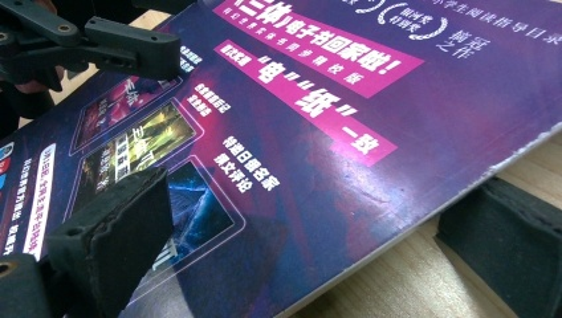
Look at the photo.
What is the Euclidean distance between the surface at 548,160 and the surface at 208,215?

11.5 cm

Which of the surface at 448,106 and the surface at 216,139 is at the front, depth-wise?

the surface at 448,106

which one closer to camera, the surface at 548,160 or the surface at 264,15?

the surface at 548,160

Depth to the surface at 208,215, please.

9.5 cm

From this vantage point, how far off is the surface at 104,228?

6.1 cm

